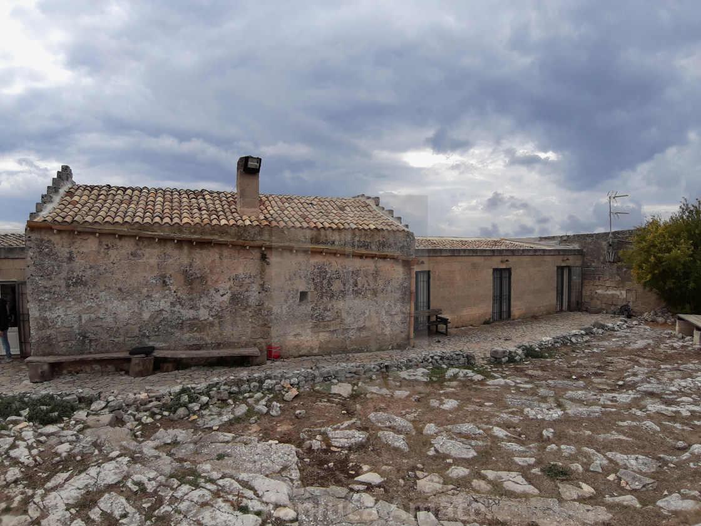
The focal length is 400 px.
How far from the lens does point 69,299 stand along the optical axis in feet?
26.1

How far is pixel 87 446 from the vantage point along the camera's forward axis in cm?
526

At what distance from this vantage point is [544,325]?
14695 mm

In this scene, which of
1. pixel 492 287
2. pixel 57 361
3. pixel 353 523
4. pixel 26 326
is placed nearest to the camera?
pixel 353 523

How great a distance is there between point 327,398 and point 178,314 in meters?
3.78

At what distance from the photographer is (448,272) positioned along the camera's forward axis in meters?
14.0

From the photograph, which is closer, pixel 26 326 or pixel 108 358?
pixel 108 358

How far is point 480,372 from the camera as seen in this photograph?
892 centimetres

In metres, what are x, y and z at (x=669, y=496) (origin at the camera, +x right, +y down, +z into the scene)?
(3.34, 2.45, 4.21)

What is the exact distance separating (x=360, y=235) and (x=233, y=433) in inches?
228

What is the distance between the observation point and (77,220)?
791cm

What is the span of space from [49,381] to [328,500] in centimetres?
636

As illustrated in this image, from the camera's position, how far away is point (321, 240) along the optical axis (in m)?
9.77

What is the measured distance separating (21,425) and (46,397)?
82 centimetres

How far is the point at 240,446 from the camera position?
17.7 feet

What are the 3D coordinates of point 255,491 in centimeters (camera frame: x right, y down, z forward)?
(-104, 248, 436)

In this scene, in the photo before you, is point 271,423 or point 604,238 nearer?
point 271,423

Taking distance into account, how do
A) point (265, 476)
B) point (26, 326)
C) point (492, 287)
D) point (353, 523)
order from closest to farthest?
point (353, 523)
point (265, 476)
point (26, 326)
point (492, 287)

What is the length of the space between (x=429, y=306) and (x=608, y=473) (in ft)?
29.5

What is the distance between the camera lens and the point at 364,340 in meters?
10.3

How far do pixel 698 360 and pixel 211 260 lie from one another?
11654 millimetres

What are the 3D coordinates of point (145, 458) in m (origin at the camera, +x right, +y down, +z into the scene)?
(-2.59, 2.46, 5.07)
